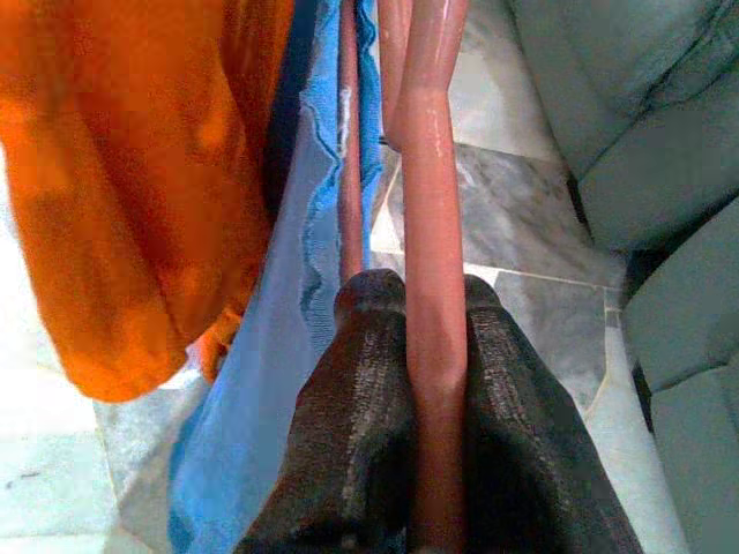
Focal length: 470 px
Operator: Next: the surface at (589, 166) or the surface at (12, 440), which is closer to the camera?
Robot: the surface at (12, 440)
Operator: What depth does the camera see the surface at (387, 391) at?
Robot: 61 mm
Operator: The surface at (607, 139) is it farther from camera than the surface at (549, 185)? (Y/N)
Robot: N
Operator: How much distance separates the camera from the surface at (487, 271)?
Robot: 891 mm
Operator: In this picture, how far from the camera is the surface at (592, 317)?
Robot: 890 mm
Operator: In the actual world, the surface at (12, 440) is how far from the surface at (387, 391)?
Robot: 781 mm
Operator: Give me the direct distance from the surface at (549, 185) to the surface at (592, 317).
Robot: 303 mm
